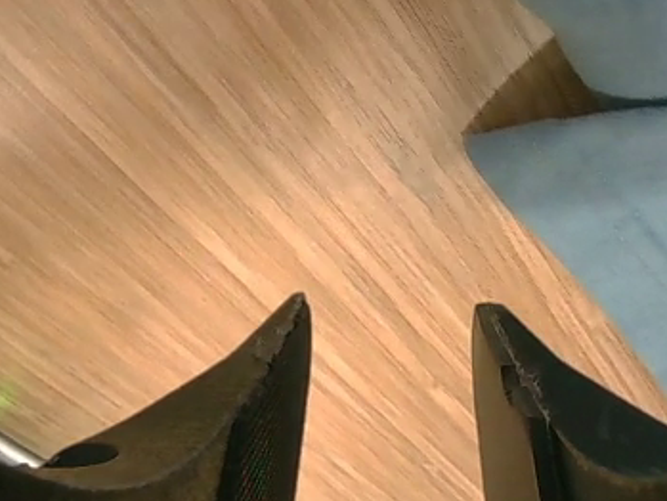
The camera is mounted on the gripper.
Is the surface at (627, 308) set back farther from the camera than the surface at (541, 77)? Answer yes or no.
Yes
How far is the surface at (193, 102) from where the picture was taken?
15.9cm
The surface at (279, 236) — depth?
18.2cm
Estimate the real-world distance between the surface at (627, 308) and the surface at (12, 50).
15.5cm
Which of the surface at (85, 119) and the surface at (537, 371) is at the front, depth-wise?
The surface at (537, 371)
